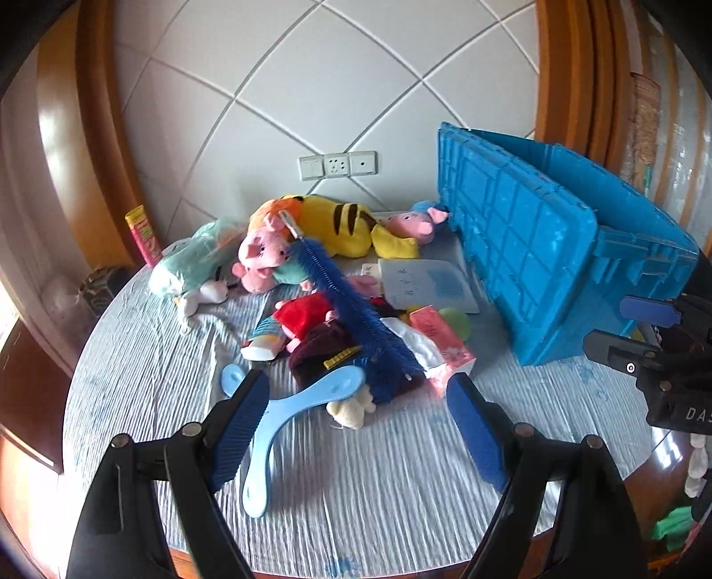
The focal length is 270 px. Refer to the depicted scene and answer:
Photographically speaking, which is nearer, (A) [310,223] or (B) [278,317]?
(B) [278,317]

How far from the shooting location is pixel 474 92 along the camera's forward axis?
0.666 meters

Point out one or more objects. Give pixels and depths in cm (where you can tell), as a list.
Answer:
- round table (401, 490): 29.7 cm
- blue bristle brush (352, 312): 42.3 cm
- light blue hanger (273, 419)

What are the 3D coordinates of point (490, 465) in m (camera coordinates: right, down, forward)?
(0.043, 0.052, 0.068)

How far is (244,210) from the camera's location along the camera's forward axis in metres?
0.927

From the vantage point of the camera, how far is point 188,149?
28.51 inches

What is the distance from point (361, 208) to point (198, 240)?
1.278ft

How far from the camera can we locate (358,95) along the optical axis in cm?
68.5

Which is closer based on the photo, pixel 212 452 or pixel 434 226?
pixel 212 452

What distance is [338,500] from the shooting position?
291 millimetres

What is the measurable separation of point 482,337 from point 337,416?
0.303 meters

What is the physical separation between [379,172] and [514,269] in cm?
68.5

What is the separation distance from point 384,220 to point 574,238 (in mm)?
540

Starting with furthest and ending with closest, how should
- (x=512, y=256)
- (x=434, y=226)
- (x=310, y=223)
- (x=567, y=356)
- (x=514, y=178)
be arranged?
(x=434, y=226)
(x=310, y=223)
(x=567, y=356)
(x=512, y=256)
(x=514, y=178)

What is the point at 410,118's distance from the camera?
2.439 feet

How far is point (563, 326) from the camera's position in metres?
0.314

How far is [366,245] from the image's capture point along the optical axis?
62.8 centimetres

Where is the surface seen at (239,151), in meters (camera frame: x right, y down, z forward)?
(-0.394, -0.511, 0.772)
